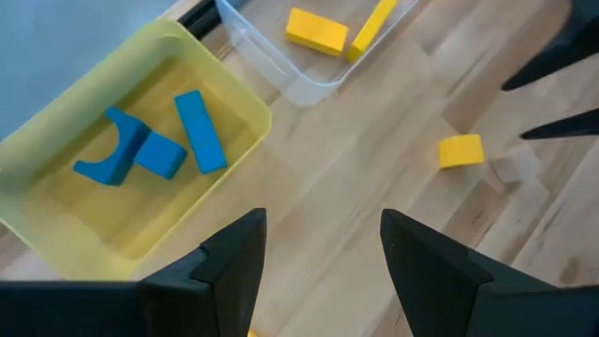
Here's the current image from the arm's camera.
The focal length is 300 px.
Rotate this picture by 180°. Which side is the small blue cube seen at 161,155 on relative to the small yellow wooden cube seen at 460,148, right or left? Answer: right
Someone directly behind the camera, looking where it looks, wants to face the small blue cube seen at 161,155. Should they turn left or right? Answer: left
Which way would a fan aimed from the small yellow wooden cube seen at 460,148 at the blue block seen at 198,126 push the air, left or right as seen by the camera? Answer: left
